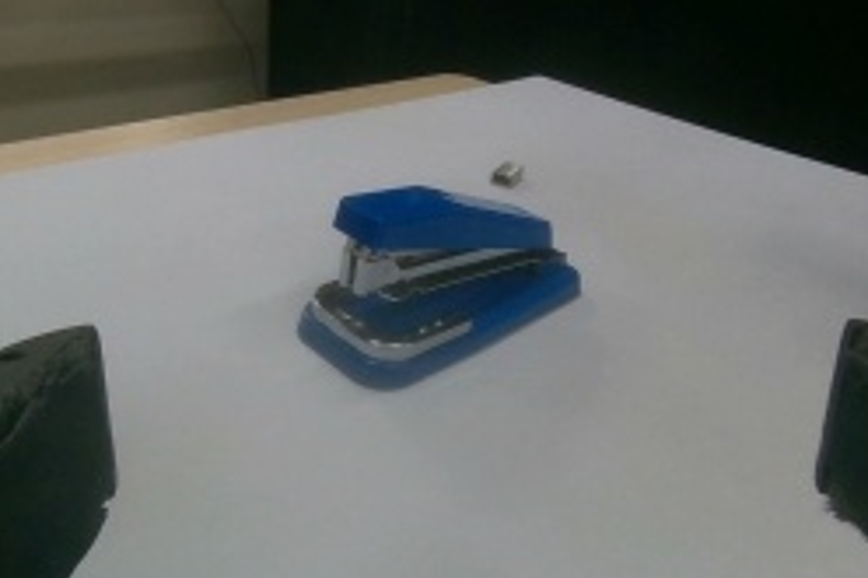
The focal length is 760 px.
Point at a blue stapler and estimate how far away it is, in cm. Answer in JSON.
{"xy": [456, 274], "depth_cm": 31.1}
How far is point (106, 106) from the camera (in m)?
1.646
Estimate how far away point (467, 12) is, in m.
1.234
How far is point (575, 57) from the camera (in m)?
1.101
